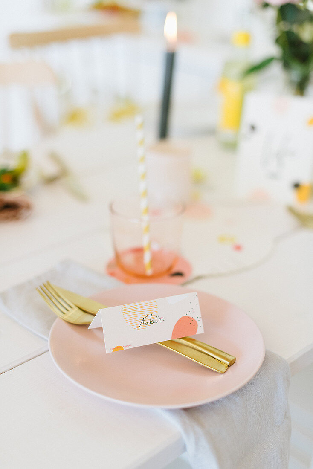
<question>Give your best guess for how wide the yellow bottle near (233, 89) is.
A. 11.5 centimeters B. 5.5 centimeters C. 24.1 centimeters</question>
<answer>B.</answer>
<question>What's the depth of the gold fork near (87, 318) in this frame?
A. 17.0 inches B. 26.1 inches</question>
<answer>B.</answer>
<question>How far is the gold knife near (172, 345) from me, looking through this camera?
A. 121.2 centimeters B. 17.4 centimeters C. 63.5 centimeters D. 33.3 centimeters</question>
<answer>C.</answer>
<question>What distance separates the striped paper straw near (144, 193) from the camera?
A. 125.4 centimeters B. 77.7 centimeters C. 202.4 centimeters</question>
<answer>B.</answer>
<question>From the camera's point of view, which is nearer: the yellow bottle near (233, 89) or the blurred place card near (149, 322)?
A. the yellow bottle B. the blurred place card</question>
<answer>B.</answer>
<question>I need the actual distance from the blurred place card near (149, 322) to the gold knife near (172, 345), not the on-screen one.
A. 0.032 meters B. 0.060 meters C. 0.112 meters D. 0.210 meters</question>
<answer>A.</answer>
